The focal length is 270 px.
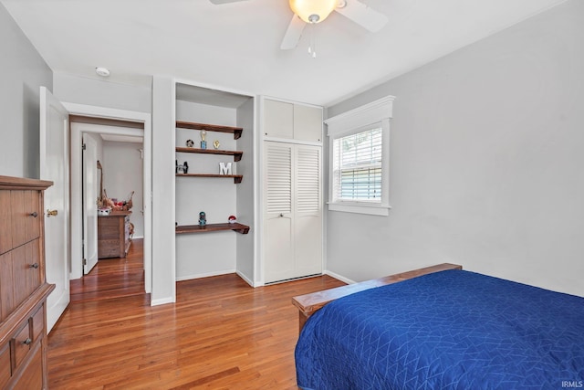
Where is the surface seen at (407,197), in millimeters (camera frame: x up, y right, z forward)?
(-27, 1134, 2641)

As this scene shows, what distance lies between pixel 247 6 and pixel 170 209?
2.08 metres

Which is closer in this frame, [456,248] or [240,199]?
[456,248]

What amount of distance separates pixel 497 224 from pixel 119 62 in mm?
3474

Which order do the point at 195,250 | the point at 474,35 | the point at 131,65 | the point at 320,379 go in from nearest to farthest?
1. the point at 320,379
2. the point at 474,35
3. the point at 131,65
4. the point at 195,250

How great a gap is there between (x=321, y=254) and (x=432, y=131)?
7.08 feet

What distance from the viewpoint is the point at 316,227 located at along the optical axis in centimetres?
375

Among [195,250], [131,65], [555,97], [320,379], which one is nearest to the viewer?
[320,379]

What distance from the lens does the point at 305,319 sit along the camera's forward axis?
152 cm

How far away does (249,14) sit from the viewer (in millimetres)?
1789

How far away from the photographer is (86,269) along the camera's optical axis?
12.4ft

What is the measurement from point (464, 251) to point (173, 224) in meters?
2.78

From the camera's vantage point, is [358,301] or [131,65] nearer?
[358,301]

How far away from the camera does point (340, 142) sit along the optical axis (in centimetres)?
356

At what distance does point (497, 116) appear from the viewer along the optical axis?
197 cm

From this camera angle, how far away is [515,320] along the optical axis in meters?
1.21

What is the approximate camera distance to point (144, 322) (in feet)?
8.06

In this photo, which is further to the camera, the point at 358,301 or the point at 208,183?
the point at 208,183

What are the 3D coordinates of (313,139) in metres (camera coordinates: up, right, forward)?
(0.76, 0.29, 3.69)

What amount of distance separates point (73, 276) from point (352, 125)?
4.11 meters

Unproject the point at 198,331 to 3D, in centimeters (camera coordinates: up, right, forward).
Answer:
(-117, -81, 232)

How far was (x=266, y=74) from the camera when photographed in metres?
2.75

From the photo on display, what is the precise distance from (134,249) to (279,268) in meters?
3.45
